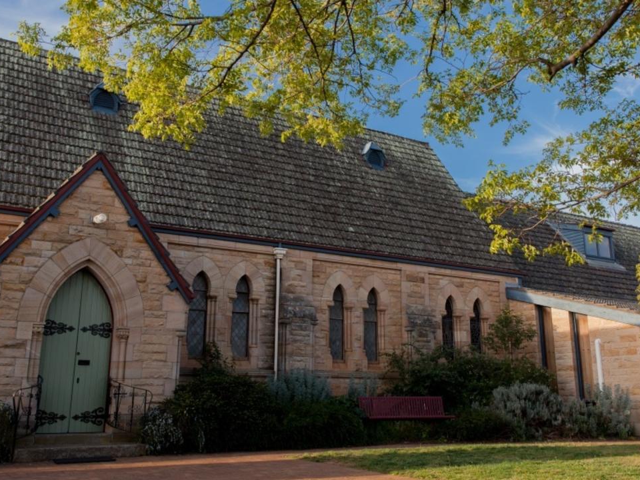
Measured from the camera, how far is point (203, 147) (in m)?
18.6

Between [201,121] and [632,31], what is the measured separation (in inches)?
275

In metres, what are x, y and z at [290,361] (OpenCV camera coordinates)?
(-0.75, 3.04, 16.45)

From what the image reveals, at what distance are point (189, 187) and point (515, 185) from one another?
8.75 meters

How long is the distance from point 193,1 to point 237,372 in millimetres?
8819

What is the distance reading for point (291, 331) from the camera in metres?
16.7

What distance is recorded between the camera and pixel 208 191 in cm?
1712

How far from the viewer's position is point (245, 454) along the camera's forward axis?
1198 cm

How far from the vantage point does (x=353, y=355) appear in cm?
1778

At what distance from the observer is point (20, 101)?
16.4 m

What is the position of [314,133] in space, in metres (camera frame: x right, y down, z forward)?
(-0.11, -2.02, 12.45)

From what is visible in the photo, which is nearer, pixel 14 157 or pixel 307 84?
pixel 307 84

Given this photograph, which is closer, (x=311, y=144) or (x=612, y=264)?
(x=311, y=144)

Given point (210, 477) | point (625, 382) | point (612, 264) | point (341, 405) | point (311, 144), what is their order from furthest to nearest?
point (612, 264) → point (311, 144) → point (625, 382) → point (341, 405) → point (210, 477)

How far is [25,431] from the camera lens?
11498mm

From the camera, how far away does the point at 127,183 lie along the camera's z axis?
52.2ft

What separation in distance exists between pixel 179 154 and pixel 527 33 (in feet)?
33.2

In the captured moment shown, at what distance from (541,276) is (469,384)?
6.93 metres

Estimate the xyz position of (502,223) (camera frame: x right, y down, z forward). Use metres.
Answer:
(6.66, -0.60, 24.12)

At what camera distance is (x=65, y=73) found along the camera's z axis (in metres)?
18.2

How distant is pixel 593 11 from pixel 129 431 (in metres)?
10.8

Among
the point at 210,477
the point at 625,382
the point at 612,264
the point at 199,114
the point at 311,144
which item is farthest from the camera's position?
the point at 612,264

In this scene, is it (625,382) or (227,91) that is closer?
(227,91)
